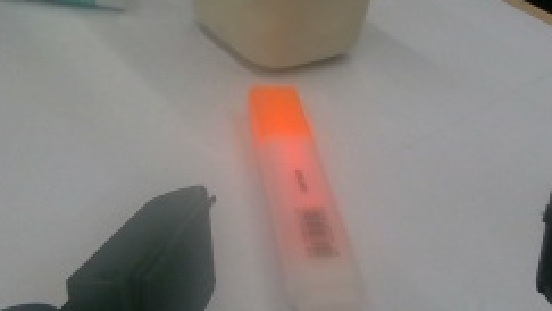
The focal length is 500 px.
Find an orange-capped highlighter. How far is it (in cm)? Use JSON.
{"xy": [323, 278], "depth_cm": 15.6}
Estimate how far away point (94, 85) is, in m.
0.228
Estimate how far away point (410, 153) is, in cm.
24.3
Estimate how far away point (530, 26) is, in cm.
41.6
